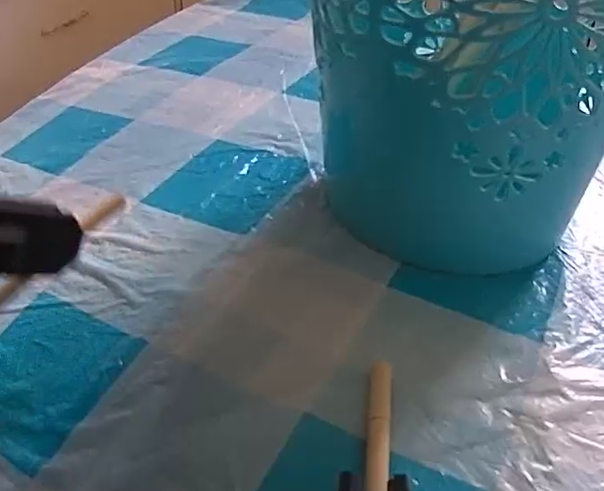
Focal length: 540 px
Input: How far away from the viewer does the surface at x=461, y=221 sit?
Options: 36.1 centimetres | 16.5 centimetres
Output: 16.5 centimetres
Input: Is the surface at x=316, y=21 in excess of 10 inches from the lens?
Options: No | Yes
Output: No
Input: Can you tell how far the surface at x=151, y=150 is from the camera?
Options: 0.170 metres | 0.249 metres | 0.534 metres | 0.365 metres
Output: 0.249 metres
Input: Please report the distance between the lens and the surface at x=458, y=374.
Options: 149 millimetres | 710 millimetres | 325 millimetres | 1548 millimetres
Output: 149 millimetres
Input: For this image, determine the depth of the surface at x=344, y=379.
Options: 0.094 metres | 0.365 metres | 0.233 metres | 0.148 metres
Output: 0.148 metres
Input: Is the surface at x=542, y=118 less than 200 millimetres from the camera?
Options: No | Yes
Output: Yes
